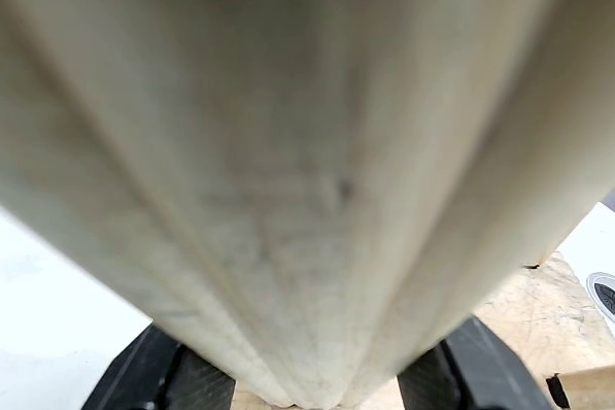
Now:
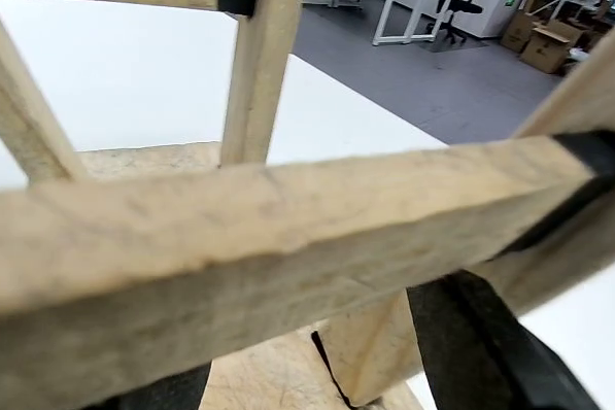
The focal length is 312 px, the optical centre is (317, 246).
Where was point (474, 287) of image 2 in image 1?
on the gripper
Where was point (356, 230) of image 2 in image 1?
moved
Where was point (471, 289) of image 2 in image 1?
on the gripper
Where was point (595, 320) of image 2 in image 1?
out of view
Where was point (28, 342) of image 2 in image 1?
on the gripper
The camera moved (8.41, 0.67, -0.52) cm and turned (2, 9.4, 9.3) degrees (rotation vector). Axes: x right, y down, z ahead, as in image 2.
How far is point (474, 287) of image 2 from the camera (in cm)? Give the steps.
Same point in image 1: it moves with the camera, so can't triangulate
Depth ~ 7.1 cm
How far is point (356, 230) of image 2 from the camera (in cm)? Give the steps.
Same point in image 1: it moved, so can't triangulate
Depth ~ 4.3 cm
